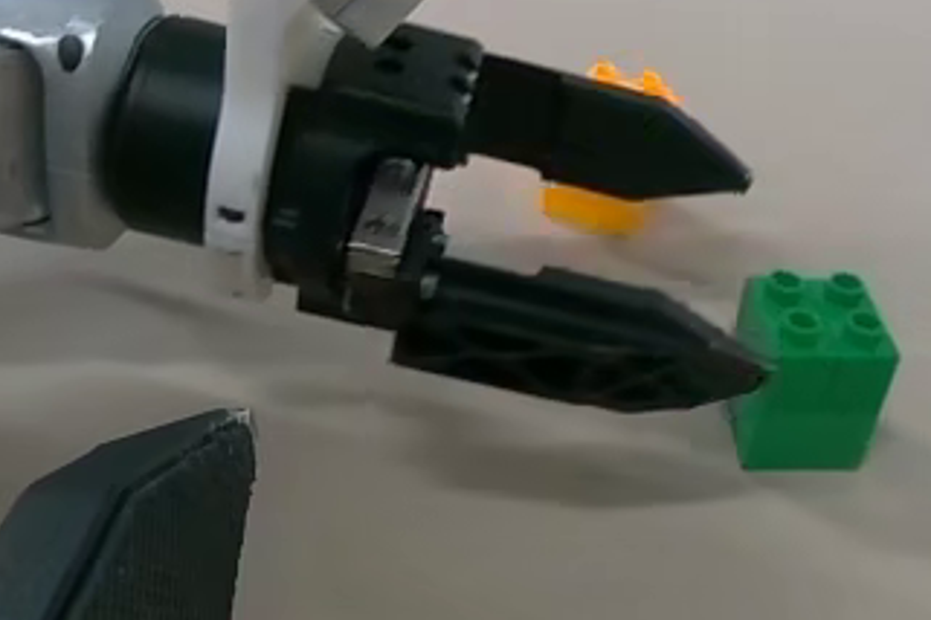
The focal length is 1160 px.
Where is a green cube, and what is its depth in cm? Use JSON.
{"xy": [819, 328], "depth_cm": 25.6}
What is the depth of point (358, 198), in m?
0.23
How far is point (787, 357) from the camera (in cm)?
25.3
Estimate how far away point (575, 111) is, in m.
0.30
